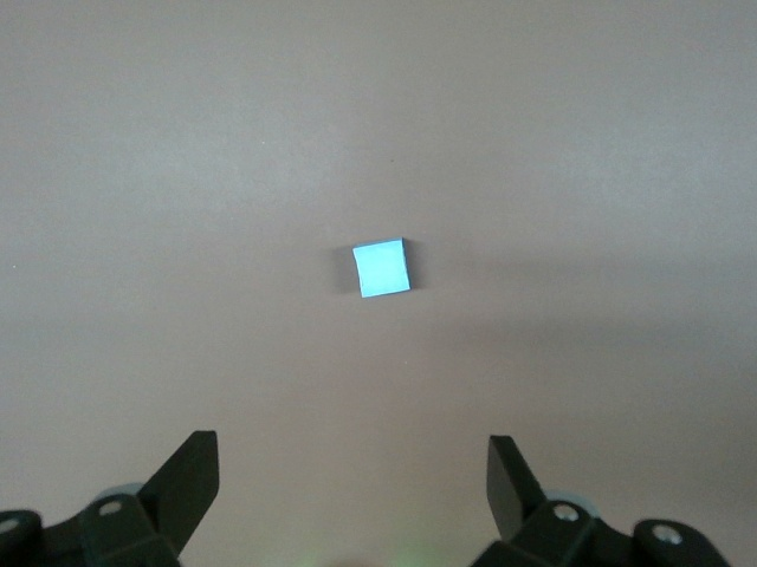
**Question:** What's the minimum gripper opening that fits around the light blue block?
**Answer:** About 60 mm.

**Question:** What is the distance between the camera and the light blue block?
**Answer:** About 565 mm from the camera.

